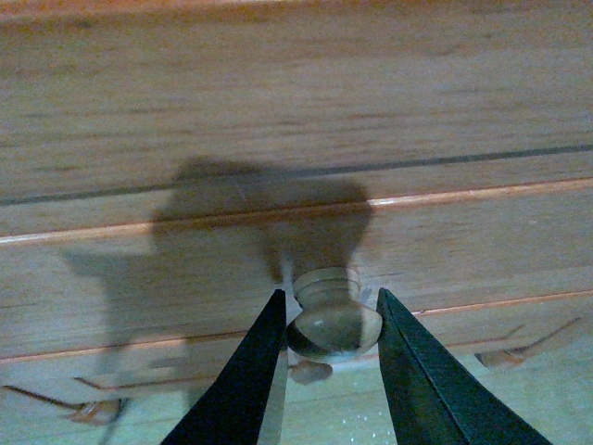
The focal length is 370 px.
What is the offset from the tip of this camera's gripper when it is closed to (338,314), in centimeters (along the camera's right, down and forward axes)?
(0.1, -0.2, -1.9)

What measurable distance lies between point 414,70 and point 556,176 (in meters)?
0.044

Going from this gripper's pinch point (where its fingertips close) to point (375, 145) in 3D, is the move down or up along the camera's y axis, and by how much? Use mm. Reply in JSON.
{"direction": "up", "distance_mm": 36}

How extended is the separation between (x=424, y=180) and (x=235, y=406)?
5.4 centimetres

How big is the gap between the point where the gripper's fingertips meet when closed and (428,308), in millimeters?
60

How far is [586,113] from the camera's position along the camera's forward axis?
0.206 feet

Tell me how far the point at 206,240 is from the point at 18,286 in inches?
1.80

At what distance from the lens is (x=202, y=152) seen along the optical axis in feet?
0.199

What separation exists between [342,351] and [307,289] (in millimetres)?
17

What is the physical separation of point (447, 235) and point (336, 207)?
33 mm

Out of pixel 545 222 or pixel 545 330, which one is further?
pixel 545 330

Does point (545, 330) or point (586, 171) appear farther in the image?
point (545, 330)

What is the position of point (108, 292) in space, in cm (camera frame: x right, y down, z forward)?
(-4.8, 1.6, 9.3)

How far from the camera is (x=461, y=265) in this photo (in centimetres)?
10.8

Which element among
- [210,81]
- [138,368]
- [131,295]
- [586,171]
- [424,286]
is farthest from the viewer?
[138,368]

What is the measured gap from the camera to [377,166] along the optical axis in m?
0.068

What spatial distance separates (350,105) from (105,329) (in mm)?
108

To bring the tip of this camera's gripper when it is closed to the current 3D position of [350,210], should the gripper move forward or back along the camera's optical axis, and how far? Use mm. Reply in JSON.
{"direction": "back", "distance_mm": 24}

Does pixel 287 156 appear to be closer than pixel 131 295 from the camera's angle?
Yes

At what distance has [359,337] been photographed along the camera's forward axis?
0.281 feet

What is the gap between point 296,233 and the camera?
82 millimetres

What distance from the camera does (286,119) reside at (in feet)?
0.191

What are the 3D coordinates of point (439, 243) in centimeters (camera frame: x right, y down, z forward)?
(3.6, 0.4, 9.3)

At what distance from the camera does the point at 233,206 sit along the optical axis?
7.1 cm

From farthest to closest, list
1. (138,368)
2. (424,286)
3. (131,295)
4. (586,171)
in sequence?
(138,368)
(424,286)
(131,295)
(586,171)

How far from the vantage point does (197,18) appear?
1.97 inches

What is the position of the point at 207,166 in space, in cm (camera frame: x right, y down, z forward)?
(-1.5, -1.0, 6.3)
